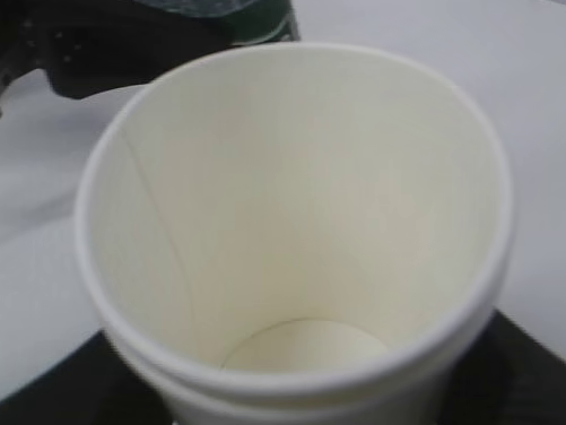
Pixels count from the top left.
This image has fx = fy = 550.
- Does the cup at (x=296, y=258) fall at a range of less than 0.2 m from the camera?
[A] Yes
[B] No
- [A]
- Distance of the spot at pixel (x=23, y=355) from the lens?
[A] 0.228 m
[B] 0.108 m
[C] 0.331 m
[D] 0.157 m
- [A]
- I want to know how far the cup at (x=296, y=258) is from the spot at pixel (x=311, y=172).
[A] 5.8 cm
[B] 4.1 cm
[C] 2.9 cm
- [C]
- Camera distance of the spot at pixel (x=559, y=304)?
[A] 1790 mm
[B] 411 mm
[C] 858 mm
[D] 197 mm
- [D]
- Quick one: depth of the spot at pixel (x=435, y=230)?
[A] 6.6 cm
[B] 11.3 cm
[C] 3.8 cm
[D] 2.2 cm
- [B]
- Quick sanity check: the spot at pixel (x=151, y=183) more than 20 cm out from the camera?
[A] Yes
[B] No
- [B]
